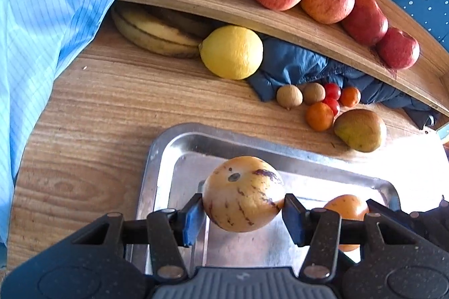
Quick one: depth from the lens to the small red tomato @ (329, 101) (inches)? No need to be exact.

11

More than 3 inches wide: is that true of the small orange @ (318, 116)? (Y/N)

N.

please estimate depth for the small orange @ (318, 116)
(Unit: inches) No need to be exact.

11

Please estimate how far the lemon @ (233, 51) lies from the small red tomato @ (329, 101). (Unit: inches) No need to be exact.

5

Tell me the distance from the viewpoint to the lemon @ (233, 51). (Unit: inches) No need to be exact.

9

